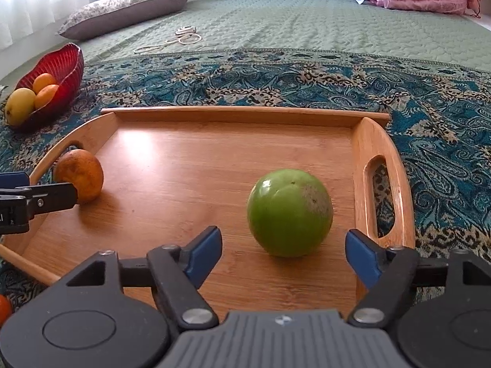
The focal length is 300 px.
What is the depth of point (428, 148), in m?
0.29
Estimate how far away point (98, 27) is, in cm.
105.3
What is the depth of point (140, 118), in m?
0.35
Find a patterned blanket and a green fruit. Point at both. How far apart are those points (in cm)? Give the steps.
Patterned blanket: pixel (485, 154), depth ≈ 27.8 cm
Green fruit: pixel (290, 212), depth ≈ 17.3 cm
Difference in the image plane ≈ 22.9 cm
Depth difference = 27.8 - 17.3 = 10.5 cm
Straight-line distance = √(difference in the image plane² + depth difference²) = √(22.9² + 10.5²) = 25.2 cm
